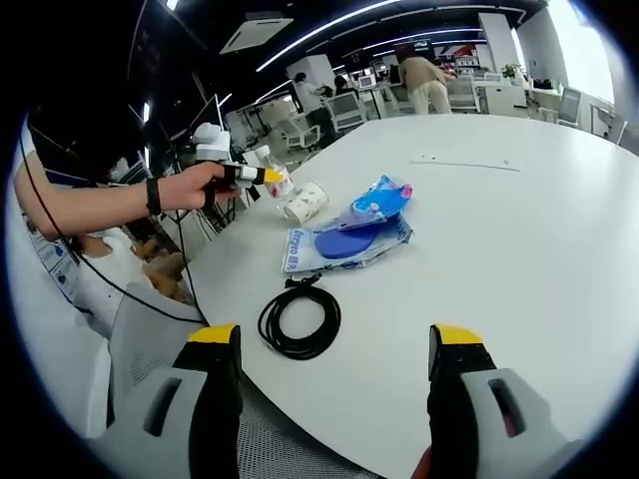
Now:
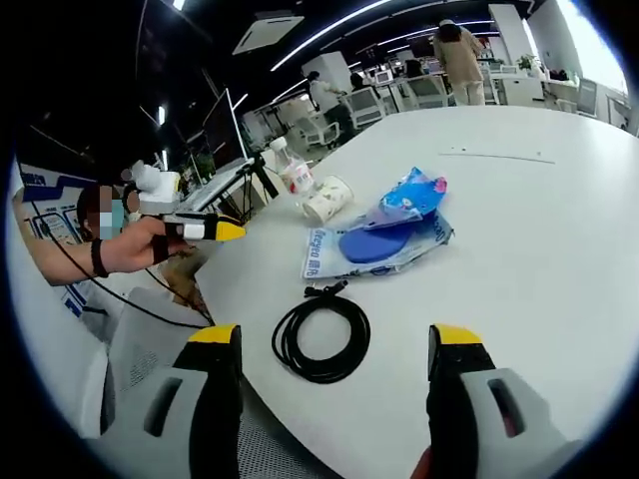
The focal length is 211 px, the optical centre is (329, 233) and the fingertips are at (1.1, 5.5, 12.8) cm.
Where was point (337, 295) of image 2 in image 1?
[313, 286]
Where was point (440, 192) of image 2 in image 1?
[406, 197]
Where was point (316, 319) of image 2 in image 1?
[294, 306]
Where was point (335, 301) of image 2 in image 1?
[312, 291]
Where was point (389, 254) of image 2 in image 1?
[358, 251]
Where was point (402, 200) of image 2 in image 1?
[371, 204]
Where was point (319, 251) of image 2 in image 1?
[298, 249]
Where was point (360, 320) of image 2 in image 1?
[332, 306]
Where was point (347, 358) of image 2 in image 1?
[321, 337]
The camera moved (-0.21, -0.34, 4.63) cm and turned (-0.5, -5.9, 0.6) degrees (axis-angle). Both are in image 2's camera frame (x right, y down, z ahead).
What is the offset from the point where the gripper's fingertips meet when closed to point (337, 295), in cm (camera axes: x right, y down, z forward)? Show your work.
Match in image 1: (313, 286)
Lens distortion: too large to triangulate
Estimated depth ≈ 25.6 cm
Right of the camera ≈ 1.1 cm
Down from the camera ≈ 7.8 cm
Offset = (right, down, depth) - fingertips = (1.1, 7.8, 25.6) - (1.1, 5.5, 12.8) = (0.0, 2.3, 12.8) cm
Between the fingers? no
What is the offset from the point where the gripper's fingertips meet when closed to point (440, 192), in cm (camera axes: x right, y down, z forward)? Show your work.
Match in image 1: (406, 197)
Lens distortion: too large to triangulate
Estimated depth ≈ 29.0 cm
Right of the camera ≈ 17.3 cm
Down from the camera ≈ -6.4 cm
Offset = (right, down, depth) - fingertips = (17.3, -6.4, 29.0) - (1.1, 5.5, 12.8) = (16.2, -11.9, 16.2) cm
Between the fingers? no
